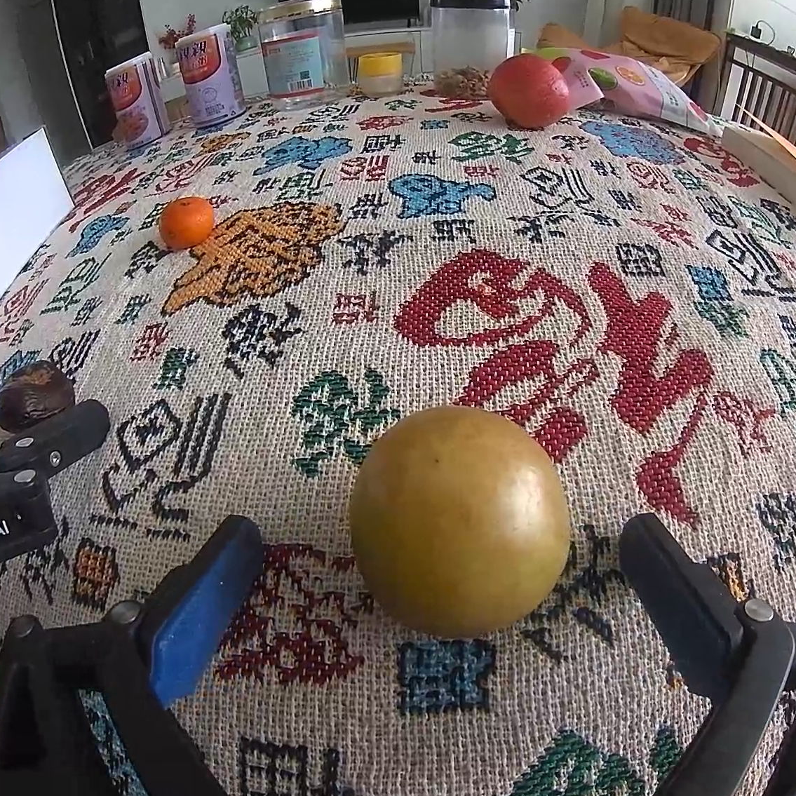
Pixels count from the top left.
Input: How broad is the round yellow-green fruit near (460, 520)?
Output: roughly 4.3 centimeters
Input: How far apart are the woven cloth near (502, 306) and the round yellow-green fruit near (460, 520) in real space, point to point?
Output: roughly 11.0 centimeters
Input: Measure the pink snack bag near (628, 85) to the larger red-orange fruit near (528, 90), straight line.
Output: roughly 14.7 centimeters
